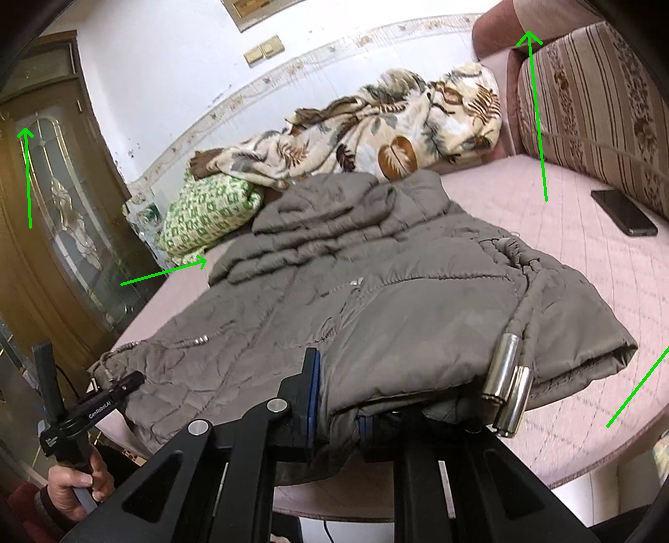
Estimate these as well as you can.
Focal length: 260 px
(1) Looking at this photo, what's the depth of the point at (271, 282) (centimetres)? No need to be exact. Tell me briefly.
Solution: 39 centimeters.
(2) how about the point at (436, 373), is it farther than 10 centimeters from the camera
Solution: no
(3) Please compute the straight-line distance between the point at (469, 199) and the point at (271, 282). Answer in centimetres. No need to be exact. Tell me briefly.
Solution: Best guess: 39 centimeters.
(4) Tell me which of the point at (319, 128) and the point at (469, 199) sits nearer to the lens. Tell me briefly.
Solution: The point at (469, 199).
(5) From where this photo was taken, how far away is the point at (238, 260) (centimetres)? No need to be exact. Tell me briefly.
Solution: 46 centimeters from the camera.
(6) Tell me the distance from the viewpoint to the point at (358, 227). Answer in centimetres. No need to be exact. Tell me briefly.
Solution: 38 centimeters, roughly.
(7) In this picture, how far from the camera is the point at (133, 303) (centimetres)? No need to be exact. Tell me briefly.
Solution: 106 centimeters or so.
